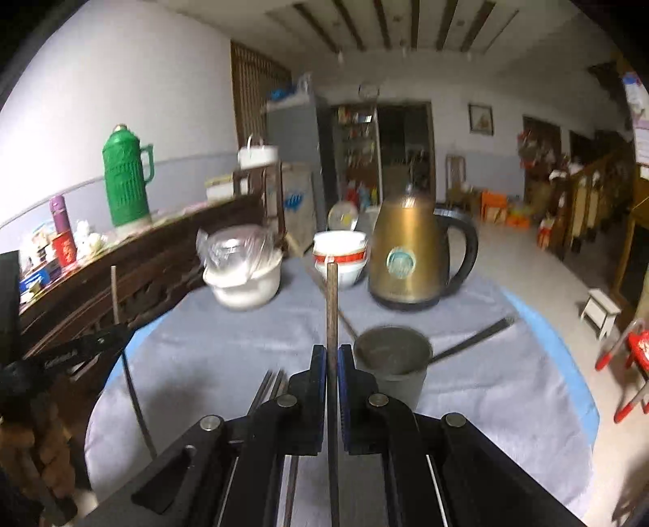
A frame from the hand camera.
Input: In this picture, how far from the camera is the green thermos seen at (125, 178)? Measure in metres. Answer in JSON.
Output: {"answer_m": 0.451}
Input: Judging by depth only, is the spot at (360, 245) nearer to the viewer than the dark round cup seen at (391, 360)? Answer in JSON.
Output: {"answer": false}
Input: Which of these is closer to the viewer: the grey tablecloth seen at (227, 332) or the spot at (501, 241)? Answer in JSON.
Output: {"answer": "grey tablecloth seen at (227, 332)"}
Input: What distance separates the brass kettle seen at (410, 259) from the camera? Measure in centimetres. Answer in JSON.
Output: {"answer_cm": 40.6}
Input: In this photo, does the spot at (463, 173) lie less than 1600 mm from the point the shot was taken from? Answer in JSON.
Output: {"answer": false}
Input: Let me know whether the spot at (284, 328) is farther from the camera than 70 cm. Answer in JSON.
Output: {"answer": false}
